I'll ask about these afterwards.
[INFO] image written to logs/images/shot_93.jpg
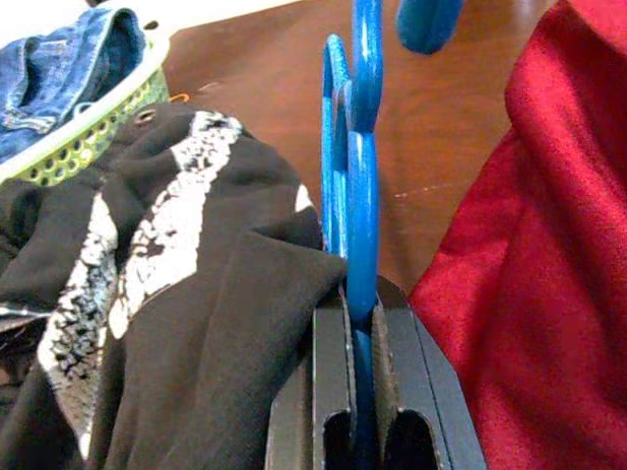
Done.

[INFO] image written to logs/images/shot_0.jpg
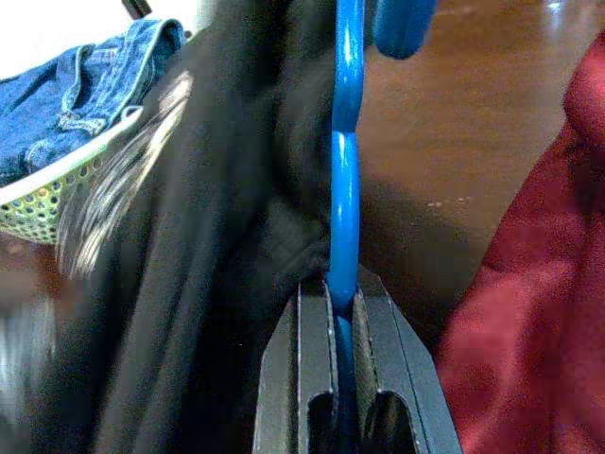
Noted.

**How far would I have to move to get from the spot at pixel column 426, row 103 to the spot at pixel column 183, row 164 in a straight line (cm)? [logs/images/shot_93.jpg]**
About 19.8 cm apart.

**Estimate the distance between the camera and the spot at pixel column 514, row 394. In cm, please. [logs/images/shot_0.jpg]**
Maybe 11.8 cm.

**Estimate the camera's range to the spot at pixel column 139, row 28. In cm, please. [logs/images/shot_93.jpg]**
Around 31.3 cm.

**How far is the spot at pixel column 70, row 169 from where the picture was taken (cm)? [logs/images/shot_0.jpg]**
I'd say 25.5 cm.

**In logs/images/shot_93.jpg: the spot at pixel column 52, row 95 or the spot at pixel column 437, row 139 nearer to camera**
Pretty sure it's the spot at pixel column 437, row 139.

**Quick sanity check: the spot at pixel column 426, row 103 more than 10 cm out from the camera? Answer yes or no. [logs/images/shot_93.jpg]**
yes

